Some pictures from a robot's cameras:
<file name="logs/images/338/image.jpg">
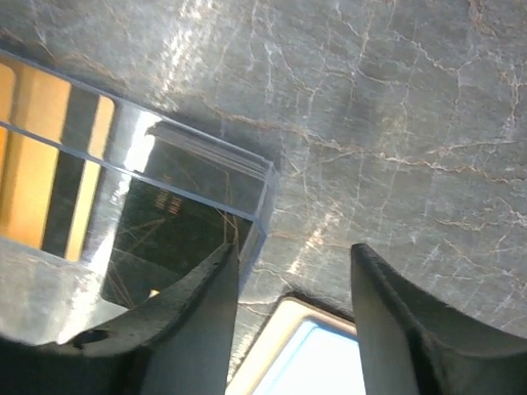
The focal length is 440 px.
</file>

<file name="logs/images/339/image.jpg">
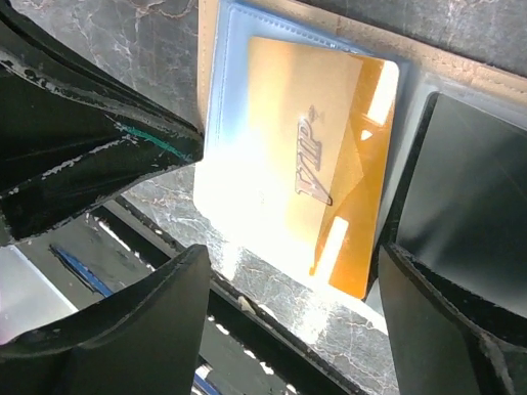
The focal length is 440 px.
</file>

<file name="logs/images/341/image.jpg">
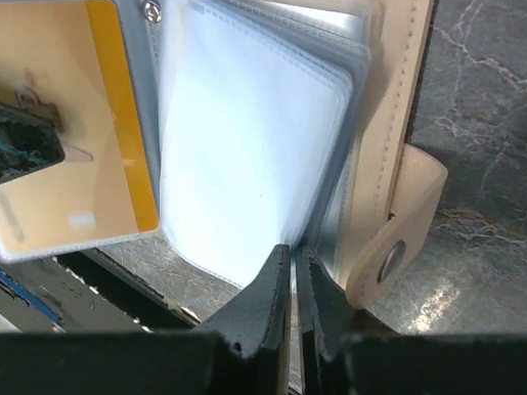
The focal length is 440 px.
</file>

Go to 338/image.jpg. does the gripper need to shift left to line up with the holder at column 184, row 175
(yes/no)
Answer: yes
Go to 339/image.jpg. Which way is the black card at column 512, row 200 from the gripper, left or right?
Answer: right
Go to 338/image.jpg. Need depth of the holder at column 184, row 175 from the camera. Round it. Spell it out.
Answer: eight inches
